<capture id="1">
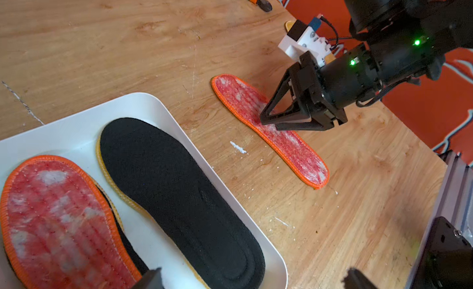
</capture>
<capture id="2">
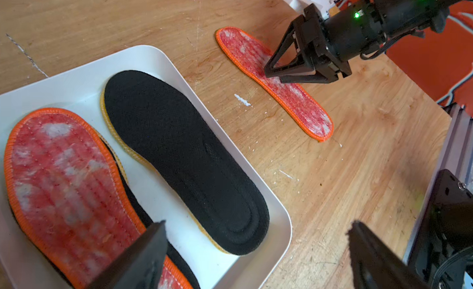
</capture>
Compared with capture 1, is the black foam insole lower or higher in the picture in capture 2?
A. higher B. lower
A.
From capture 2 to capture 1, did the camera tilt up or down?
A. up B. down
A.
